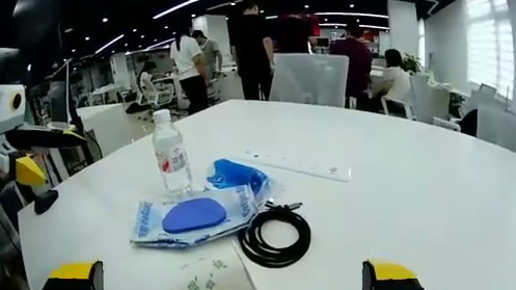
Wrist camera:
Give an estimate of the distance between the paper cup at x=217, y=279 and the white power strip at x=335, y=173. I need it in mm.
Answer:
It's about 382 millimeters.
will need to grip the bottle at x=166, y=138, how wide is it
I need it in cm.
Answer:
It measures about 5.7 centimeters.
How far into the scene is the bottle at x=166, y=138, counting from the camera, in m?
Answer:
It's 0.404 meters away.
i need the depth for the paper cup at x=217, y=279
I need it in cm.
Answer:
The camera is 21.8 centimeters from the paper cup at x=217, y=279.
